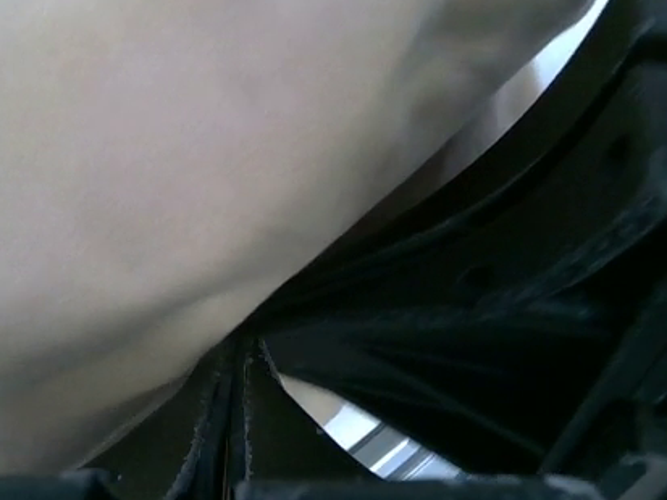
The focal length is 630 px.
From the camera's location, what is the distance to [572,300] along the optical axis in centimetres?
10.1

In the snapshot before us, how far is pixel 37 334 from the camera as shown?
111 millimetres

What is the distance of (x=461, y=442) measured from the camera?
15.0cm

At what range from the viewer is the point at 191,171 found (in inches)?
4.48

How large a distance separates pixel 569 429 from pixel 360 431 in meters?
0.115

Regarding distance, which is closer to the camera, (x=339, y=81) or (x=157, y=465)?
(x=157, y=465)

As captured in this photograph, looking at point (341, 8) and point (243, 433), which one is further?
point (341, 8)

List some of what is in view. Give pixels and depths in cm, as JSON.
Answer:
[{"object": "tan shirt", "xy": [152, 171], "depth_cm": 11.0}]

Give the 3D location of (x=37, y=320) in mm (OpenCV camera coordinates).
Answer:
(-54, 13, 110)

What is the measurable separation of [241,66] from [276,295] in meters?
0.061

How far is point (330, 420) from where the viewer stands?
8.45 inches

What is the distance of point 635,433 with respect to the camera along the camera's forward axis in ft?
0.340

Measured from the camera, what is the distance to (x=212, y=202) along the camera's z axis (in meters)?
0.117

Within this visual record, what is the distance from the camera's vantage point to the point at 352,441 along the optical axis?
0.223m

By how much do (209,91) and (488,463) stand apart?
10.3 cm

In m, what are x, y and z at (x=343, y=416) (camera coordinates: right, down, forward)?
(0.003, 0.057, 0.217)

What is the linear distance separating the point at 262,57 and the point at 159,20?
0.020 m

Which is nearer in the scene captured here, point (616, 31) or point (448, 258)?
point (616, 31)
